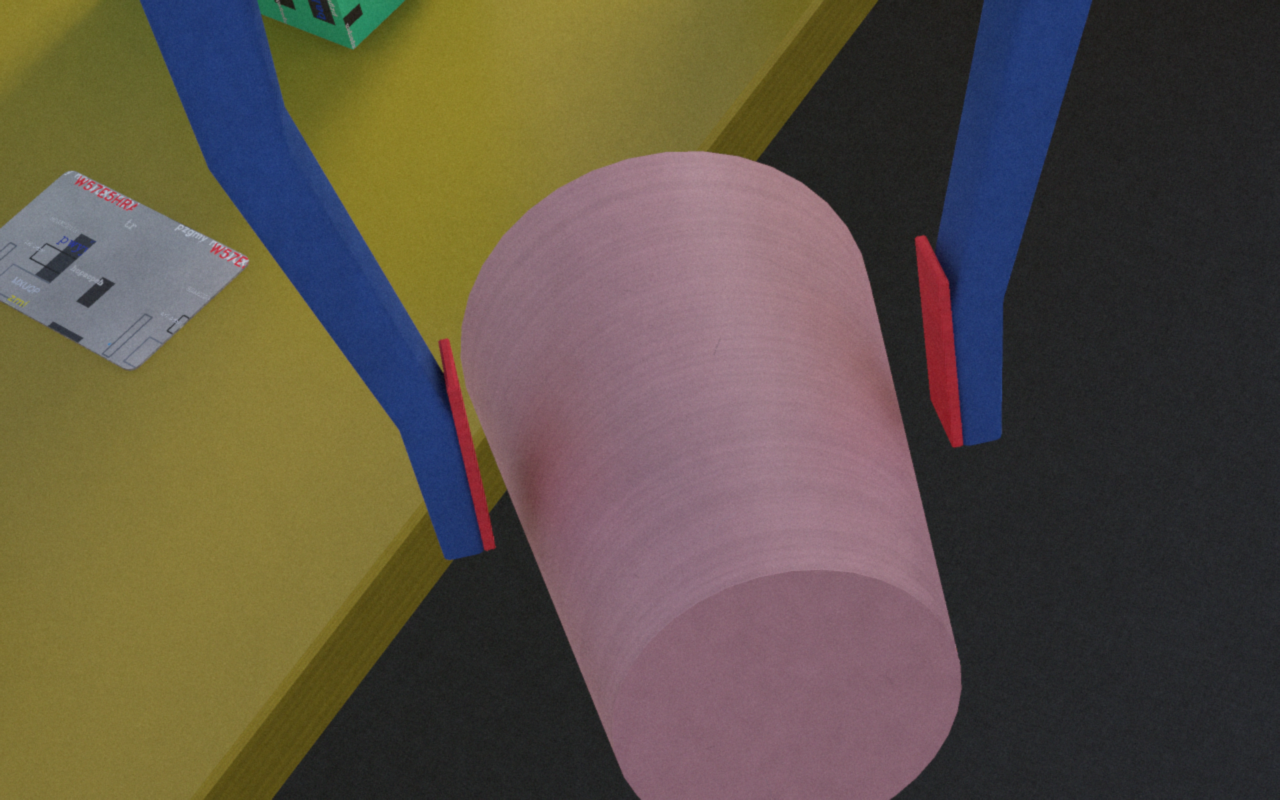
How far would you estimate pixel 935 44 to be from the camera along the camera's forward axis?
1813mm

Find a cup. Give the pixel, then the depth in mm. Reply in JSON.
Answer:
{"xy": [716, 480], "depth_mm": 361}

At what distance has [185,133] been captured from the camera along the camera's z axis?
2.751 ft

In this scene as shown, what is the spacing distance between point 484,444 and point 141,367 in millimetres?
115

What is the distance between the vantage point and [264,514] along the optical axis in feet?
2.367

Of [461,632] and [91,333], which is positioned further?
[461,632]

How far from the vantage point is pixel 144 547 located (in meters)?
0.721

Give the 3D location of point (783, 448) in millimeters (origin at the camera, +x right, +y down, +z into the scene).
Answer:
(21, 7, 365)

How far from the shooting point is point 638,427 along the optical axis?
0.374 meters

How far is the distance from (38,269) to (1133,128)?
1067 millimetres

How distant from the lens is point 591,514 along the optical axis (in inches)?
14.65

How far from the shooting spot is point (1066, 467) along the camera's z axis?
1540 mm

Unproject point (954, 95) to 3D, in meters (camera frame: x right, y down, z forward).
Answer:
(0.220, -0.213, 1.775)

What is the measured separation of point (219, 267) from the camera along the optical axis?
792 millimetres

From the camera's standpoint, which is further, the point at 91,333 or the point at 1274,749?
the point at 1274,749

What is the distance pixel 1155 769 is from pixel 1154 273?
375mm

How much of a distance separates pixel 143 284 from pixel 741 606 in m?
0.479

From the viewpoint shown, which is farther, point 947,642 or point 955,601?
point 955,601
